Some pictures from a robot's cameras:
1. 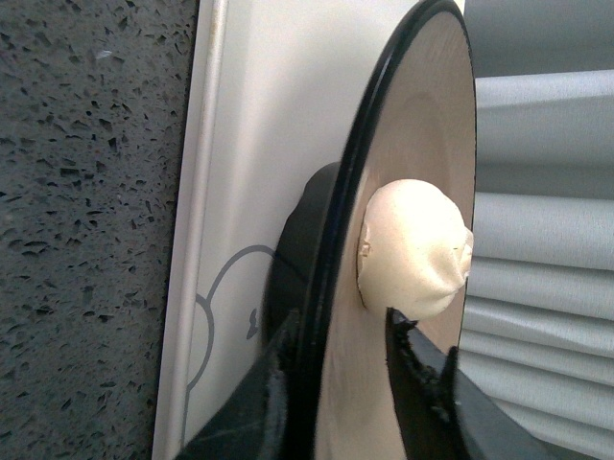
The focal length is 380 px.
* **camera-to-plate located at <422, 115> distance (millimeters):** 161
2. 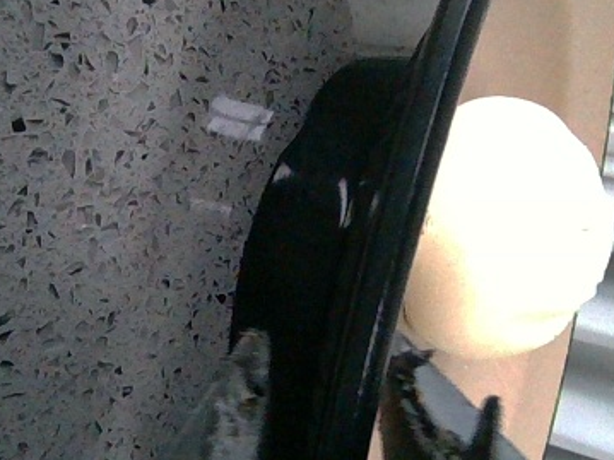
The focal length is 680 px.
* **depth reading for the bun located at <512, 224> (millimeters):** 133
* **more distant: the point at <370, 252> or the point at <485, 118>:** point at <485, 118>
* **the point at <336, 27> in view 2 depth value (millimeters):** 157
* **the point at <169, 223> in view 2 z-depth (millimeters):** 114
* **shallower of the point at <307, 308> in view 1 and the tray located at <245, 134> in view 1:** point at <307, 308> in view 1
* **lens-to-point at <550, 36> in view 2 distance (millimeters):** 198
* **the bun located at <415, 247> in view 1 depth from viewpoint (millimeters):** 134
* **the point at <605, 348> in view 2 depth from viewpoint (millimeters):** 625
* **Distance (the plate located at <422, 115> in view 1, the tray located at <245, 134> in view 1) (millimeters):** 80
